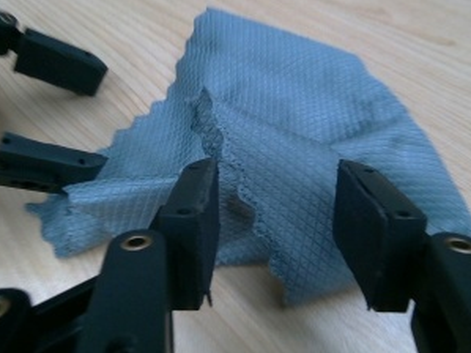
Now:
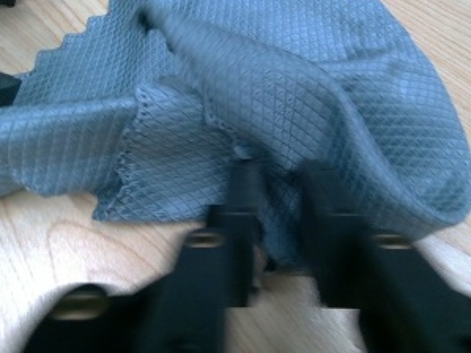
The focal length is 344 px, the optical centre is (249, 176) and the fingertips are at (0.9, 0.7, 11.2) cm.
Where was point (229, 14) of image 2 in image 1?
[264, 101]
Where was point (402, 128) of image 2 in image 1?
[409, 189]
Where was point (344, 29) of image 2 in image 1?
[357, 108]
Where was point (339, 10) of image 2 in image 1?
[352, 94]
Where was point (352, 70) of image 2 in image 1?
[363, 147]
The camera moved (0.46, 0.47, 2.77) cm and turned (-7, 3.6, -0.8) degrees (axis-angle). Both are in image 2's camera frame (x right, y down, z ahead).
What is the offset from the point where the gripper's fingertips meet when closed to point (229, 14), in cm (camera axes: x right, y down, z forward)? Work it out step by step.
Same point in image 1: (264, 101)
Lens distortion: small
With the camera's turn undone = (264, 101) rotated by (7, -3.6, 0.8) degrees = (244, 56)
Shift in y = 56 - 14 = 42 px
Pixels from centre = 56 - 176 = -120 px
Depth = (focal length * move down - pixels from centre * move ahead) / shift = (344 * 0.47 - (-120) * 2.77) / 42 = (161.68 - (-332.4)) / 42 = 494.08 / 42 = 11.8 cm
Right of the camera = (x - centre x) * depth / focal length = (229 - 249) * 11.8 / 344 = -0.7 cm
Down from the camera = (y - centre y) * depth / focal length = (14 - 176) * 11.8 / 344 = -5.6 cm
From the fingertips = (right, down, depth) - fingertips = (-0.7, -5.6, 11.8) - (0.9, 0.7, 11.2) = (-1.6, -6.3, 0.6) cm
Would closing now pinch that exact spot? no
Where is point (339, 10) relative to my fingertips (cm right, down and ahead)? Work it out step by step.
Same point in image 1: (352, 94)
Lens distortion: small
With the camera's turn undone = (352, 94) rotated by (7, -3.6, 0.8) degrees = (334, 51)
Shift in y = 51 - 10 = 41 px
Pixels from centre = 51 - 176 = -125 px
Depth = (focal length * move down - pixels from centre * move ahead) / shift = (344 * 0.47 - (-125) * 2.77) / 41 = (161.68 - (-346.25)) / 41 = 507.93 / 41 = 12.4 cm
Right of the camera = (x - centre x) * depth / focal length = (339 - 249) * 12.4 / 344 = 3.2 cm
Down from the camera = (y - centre y) * depth / focal length = (10 - 176) * 12.4 / 344 = -6.0 cm
From the fingertips = (right, down, depth) - fingertips = (3.2, -6.0, 12.4) - (0.9, 0.7, 11.2) = (2.3, -6.7, 1.2) cm
Would closing now pinch that exact spot? no
